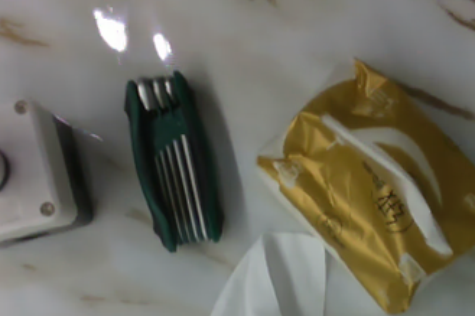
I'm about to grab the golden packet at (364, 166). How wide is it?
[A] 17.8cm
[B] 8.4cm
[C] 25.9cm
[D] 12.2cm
[D]
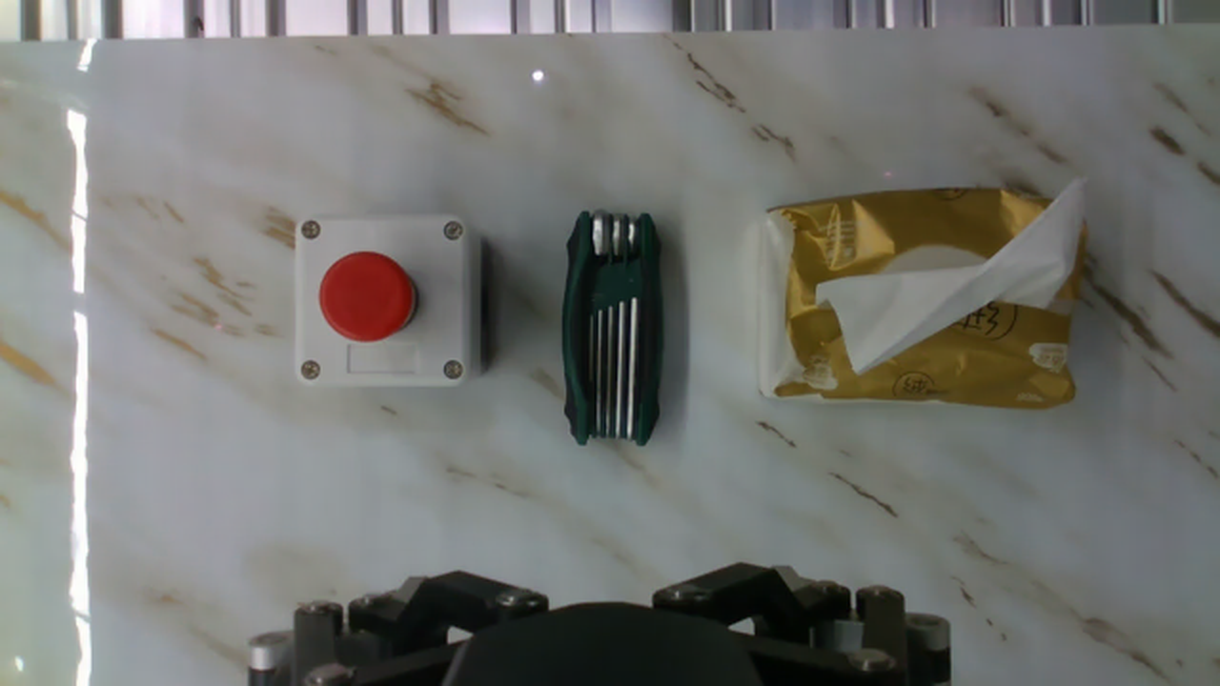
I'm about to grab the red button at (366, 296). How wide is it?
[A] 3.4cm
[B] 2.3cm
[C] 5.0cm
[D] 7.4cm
[A]
